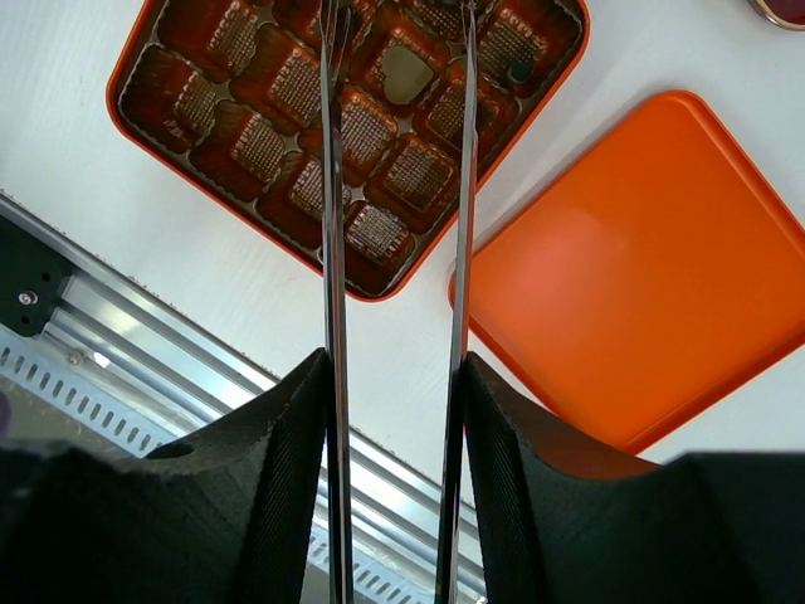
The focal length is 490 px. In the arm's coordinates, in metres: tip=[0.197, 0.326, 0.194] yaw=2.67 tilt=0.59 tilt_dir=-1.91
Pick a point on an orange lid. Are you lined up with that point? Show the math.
Orange lid: pixel (642, 290)
Where the gripper would land: (419, 271)
Offset right in the image ≈ 0.139 m
Offset up in the image ≈ -0.021 m
Image right, in the arm's axes = (cos(yaw), sin(yaw)) = (cos(2.67), sin(2.67)) = (-0.891, 0.454)
Image up, in the arm's axes = (-sin(yaw), cos(yaw)) = (-0.454, -0.891)
Move = offset right * image right + offset up * image up = 0.139 * (-0.891, 0.454) + (-0.021) * (-0.454, -0.891) = (-0.114, 0.082) m
Goal = tip + move = (0.197, 0.326) + (-0.114, 0.082) = (0.083, 0.408) m
Length of the move = sqrt((-0.114)^2 + 0.082^2) = 0.140 m
Lined up (within 0.02 m)? 0.140 >= 0.02, so no
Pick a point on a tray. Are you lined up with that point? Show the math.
Tray: pixel (214, 84)
Where the gripper would land: (419, 271)
Offset right in the image ≈ -0.118 m
Offset up in the image ≈ 0.098 m
Image right, in the arm's axes = (cos(yaw), sin(yaw)) = (cos(2.67), sin(2.67)) = (-0.891, 0.454)
Image up, in the arm's axes = (-sin(yaw), cos(yaw)) = (-0.454, -0.891)
Move = offset right * image right + offset up * image up = -0.118 * (-0.891, 0.454) + 0.098 * (-0.454, -0.891) = (0.061, -0.141) m
Goal = tip + move = (0.197, 0.326) + (0.061, -0.141) = (0.258, 0.185) m
Length of the move = sqrt(0.061^2 + (-0.141)^2) = 0.154 m
Lined up (within 0.02 m)? 0.154 >= 0.02, so no
